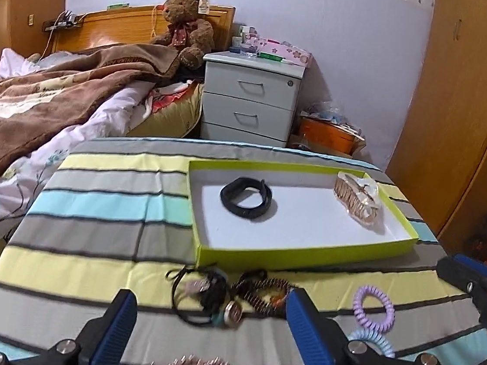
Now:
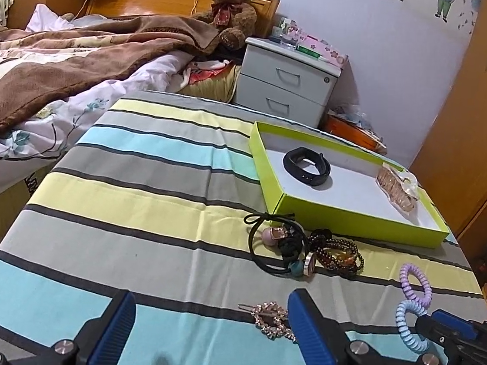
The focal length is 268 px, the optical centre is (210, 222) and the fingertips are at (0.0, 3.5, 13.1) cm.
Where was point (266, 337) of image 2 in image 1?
out of view
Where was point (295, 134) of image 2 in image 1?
[234, 163]
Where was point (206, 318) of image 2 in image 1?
out of view
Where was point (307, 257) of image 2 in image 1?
[227, 307]
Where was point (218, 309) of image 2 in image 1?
out of view
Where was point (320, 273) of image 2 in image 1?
[249, 317]
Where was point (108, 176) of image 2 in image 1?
[51, 245]
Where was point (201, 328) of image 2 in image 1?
out of view
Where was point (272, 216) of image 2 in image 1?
[196, 267]
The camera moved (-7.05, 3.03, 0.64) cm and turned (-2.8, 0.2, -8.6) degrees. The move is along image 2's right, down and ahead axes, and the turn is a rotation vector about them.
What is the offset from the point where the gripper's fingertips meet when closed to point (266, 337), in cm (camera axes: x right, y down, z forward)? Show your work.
In image 1: out of view, so can't triangulate
Depth ≈ 15.7 cm
Right of the camera ≈ 3.6 cm
Down from the camera ≈ 7.3 cm
Offset = (right, down, depth) − fingertips = (3.6, 7.3, 15.7) − (0.0, 3.5, 13.1) = (3.6, 3.8, 2.6) cm
If I closed now, would that point be between the fingertips? no
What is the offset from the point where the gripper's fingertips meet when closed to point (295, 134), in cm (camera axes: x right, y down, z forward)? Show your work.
In image 1: (234, 163)
Lens distortion: too large to triangulate
Depth ≈ 32.4 cm
Right of the camera ≈ 11.0 cm
Down from the camera ≈ -11.6 cm
Offset = (right, down, depth) − fingertips = (11.0, -11.6, 32.4) − (0.0, 3.5, 13.1) = (11.0, -15.1, 19.3) cm
If I closed now, would that point be between the fingertips? no
